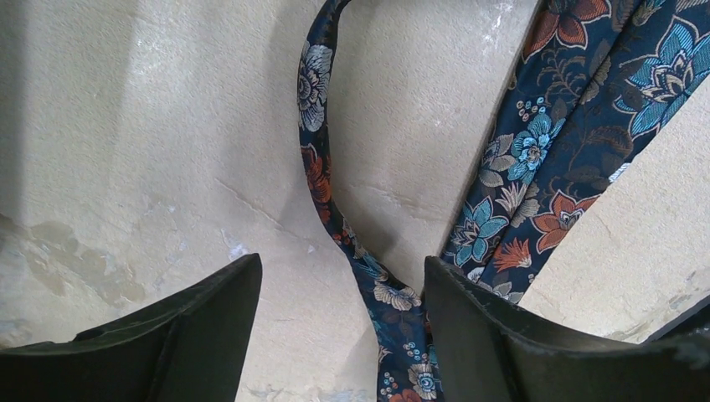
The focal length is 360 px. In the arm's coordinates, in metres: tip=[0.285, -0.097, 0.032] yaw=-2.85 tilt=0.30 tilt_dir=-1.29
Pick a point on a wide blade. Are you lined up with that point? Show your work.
Wide blade: pixel (569, 134)
Going straight down, the gripper lands at: (343, 238)
Error right in the picture ≈ 0.091 m
Error up in the picture ≈ 0.048 m
Picture right, in the arm's axes = (cos(yaw), sin(yaw)) = (cos(-2.85), sin(-2.85)) = (-0.958, -0.287)
Picture up, in the arm's axes = (-sin(yaw), cos(yaw)) = (0.287, -0.958)
Move = error right × picture right + error up × picture up = 0.091 × (-0.958, -0.287) + 0.048 × (0.287, -0.958) = (-0.073, -0.072) m
Goal = tip + move = (0.285, -0.097) + (-0.073, -0.072) = (0.212, -0.169) m
Distance to move = √((-0.073)² + (-0.072)²) = 0.103 m
Lined up (within 0.02 m)? 0.103 ≥ 0.02, so no
